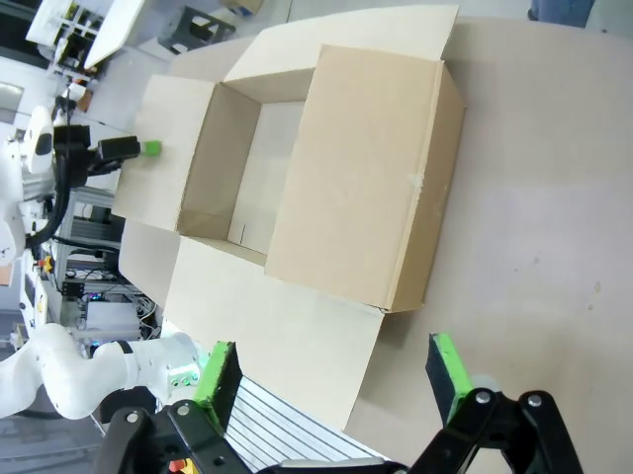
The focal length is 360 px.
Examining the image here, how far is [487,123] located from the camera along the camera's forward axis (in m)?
0.370

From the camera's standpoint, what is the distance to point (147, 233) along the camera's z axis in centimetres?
75.8

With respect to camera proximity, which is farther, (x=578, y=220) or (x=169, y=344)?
(x=169, y=344)

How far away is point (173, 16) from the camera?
1.873 meters

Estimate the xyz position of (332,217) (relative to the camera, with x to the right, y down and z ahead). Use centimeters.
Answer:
(1.4, -2.3, 32.3)

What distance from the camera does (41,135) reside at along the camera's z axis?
341 mm

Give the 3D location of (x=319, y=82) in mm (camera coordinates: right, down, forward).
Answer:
(3, -158, 329)

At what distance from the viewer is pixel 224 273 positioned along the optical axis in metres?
0.451

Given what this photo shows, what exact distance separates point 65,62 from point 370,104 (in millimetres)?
5264

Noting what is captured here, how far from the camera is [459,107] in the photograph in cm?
36.3

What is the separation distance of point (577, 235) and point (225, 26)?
2391mm

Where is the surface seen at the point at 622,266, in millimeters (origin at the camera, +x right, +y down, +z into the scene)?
(313, 23, 272)

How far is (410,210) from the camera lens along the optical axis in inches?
12.11

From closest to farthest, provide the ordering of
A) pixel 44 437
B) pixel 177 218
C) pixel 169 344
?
pixel 177 218
pixel 169 344
pixel 44 437

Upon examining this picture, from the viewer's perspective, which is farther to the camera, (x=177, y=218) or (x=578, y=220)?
(x=177, y=218)

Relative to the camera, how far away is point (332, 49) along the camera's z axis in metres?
0.326

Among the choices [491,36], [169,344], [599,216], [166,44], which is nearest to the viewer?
[599,216]

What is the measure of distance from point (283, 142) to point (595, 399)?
1.780 feet

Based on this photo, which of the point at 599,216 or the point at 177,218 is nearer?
the point at 599,216

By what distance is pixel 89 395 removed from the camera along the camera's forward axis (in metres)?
0.553

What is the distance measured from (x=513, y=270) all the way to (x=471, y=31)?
1.017 ft

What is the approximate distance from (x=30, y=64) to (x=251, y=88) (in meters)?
5.548

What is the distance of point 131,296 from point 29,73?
437.6 centimetres
